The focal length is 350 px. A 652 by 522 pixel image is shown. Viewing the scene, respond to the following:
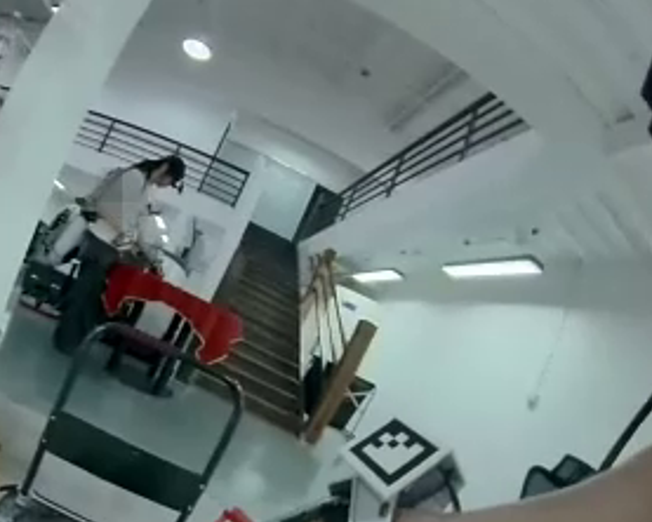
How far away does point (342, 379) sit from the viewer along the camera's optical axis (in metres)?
3.371

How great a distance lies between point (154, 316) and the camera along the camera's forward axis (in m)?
2.887

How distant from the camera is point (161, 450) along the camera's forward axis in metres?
1.372

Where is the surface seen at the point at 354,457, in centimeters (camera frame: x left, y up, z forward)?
(-3.2, -14.9, 26.8)

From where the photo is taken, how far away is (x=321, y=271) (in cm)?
543.3

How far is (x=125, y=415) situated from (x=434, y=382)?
138.53 inches

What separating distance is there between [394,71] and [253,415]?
5793mm

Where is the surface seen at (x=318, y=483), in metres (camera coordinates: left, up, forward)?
(-0.061, -1.458, 2.194)

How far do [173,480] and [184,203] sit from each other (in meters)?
6.514

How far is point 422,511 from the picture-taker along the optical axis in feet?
0.757

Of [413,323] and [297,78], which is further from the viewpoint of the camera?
[297,78]

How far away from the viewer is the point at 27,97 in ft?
3.281

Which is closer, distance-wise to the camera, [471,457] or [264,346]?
[471,457]

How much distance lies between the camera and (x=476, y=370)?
12.360ft

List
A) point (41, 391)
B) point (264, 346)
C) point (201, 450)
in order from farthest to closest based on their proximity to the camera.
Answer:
point (264, 346) > point (201, 450) > point (41, 391)

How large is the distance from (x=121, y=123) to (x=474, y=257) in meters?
6.359

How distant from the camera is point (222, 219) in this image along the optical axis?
6.807 meters

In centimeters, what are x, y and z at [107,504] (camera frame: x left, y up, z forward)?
(84.3, -102.3, 105.9)

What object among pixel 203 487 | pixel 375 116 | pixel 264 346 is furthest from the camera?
pixel 375 116

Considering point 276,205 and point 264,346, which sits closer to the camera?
point 264,346

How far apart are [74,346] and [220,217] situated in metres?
5.101

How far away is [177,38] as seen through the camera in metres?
5.895

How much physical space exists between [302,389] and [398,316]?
86.13 inches
